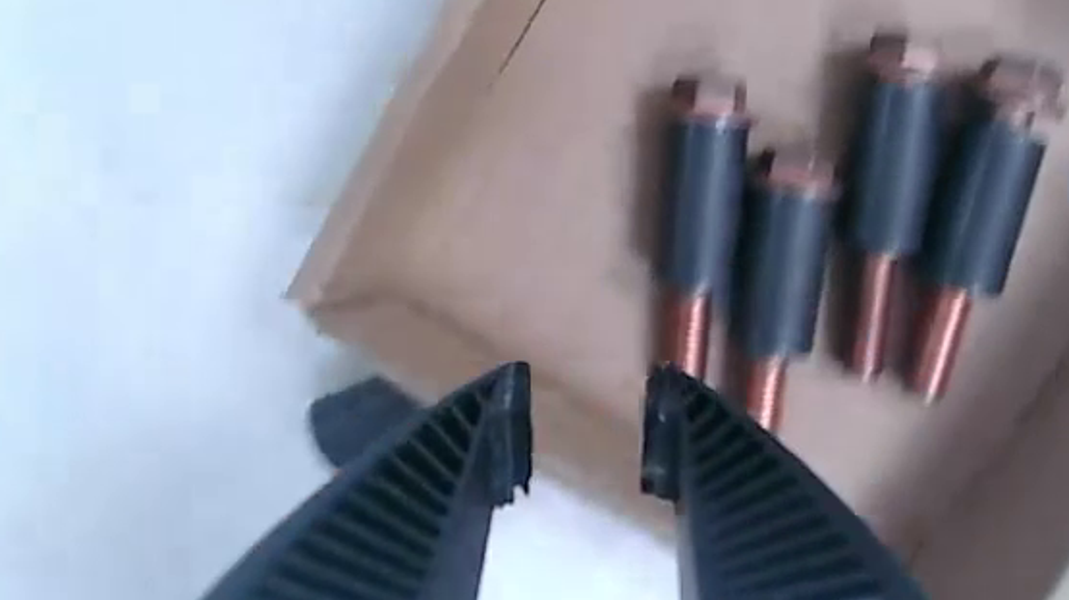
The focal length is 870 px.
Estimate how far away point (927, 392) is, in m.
0.198
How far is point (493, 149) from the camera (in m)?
0.204
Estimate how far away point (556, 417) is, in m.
0.193
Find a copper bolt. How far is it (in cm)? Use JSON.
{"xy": [942, 327], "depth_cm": 19.3}
